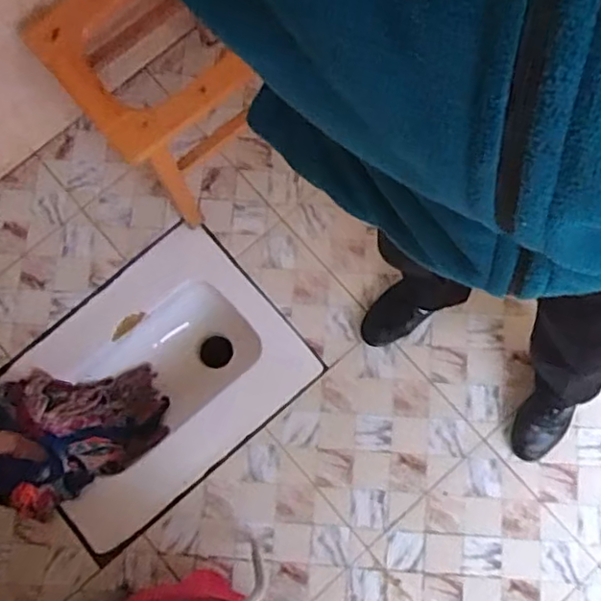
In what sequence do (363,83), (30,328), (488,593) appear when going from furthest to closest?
(30,328)
(488,593)
(363,83)

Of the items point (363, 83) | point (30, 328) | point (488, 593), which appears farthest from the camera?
point (30, 328)

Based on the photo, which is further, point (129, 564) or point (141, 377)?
point (141, 377)

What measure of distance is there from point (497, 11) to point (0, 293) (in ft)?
4.286

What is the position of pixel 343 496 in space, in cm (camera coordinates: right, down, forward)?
(8.1, 37.0, 114.8)

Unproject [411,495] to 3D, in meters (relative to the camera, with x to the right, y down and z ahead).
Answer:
(0.208, 0.367, 1.136)

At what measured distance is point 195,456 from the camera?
1192mm

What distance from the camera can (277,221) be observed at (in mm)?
1277

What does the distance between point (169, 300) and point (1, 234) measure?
36.9 cm

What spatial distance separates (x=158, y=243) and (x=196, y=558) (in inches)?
24.50

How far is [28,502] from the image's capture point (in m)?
1.139

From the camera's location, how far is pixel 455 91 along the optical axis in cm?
17.2

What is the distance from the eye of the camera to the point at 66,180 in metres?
1.322

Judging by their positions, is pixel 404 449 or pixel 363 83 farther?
pixel 404 449

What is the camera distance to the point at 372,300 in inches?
48.17

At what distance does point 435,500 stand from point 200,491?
44.4 cm

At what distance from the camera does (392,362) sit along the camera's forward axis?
119.9cm

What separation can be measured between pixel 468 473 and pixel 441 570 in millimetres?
181

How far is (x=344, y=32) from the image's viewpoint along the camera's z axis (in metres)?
0.175

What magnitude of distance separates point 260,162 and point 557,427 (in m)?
0.787

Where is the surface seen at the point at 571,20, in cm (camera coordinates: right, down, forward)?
(6.7, -6.9, 14.9)

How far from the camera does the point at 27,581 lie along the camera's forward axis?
3.729 feet

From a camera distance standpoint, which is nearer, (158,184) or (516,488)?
(516,488)
